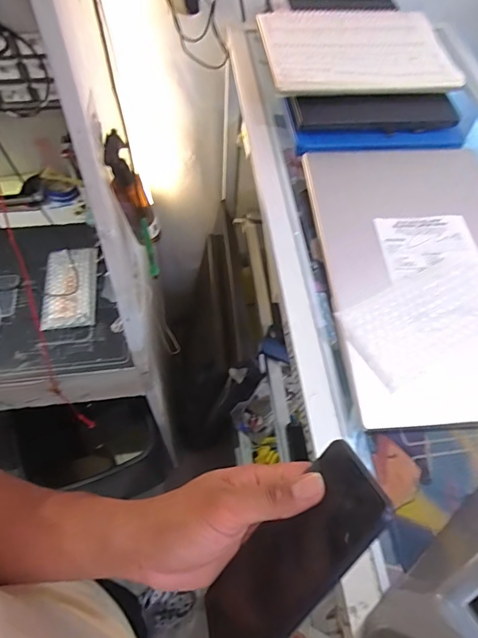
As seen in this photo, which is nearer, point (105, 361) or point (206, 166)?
point (105, 361)

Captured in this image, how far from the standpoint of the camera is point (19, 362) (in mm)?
685

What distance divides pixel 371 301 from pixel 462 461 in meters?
0.162

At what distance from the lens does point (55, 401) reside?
76.0 centimetres

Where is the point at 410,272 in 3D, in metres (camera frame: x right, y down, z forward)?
(0.176, -0.048, 0.432)

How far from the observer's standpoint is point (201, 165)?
3.211 feet

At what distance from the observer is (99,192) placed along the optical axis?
46.1cm

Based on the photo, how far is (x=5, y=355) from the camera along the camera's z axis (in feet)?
2.255

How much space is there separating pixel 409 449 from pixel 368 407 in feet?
0.160

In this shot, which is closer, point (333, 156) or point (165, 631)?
point (333, 156)

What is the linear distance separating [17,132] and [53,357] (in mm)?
428

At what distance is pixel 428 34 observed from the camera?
59.9 centimetres

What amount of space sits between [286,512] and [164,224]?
935 mm

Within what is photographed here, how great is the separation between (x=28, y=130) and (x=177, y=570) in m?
0.788

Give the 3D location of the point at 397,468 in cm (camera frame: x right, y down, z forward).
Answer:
(13.7, 12.9, 36.3)

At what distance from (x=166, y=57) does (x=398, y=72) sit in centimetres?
44.7

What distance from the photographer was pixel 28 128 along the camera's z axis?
76.6 centimetres

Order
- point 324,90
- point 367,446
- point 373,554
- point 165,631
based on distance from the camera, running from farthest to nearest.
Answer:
point 165,631, point 324,90, point 367,446, point 373,554

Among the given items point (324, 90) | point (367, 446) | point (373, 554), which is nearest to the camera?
point (373, 554)

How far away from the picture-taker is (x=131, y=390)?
759 millimetres

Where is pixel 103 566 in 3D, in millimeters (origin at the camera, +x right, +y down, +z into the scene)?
(-95, 172, 293)

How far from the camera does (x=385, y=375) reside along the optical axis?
0.384 meters

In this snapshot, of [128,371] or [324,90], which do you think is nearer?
[324,90]
